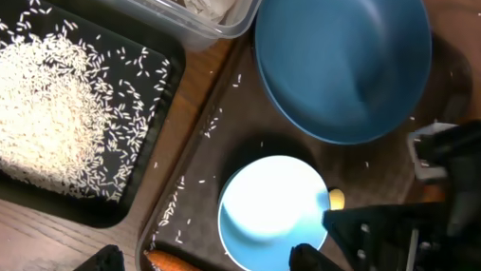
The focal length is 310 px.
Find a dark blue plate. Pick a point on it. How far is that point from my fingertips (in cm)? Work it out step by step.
Where the fingertips would meet: pixel (201, 261), depth ≈ 9.5 cm
Dark blue plate: pixel (344, 35), depth ≈ 35.7 cm
Forward = object depth - fingertip depth = 35.7 - 9.5 = 26.2 cm
Right of the fingertips ≈ 16.5 cm
Down from the fingertips ≈ -16.9 cm
Distance = sqrt(forward^2 + right^2 + down^2) = sqrt(26.2^2 + 16.5^2 + (-16.9)^2) = 35.3 cm
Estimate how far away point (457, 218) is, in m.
0.195
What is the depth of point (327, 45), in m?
0.353
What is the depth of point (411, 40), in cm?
33.7
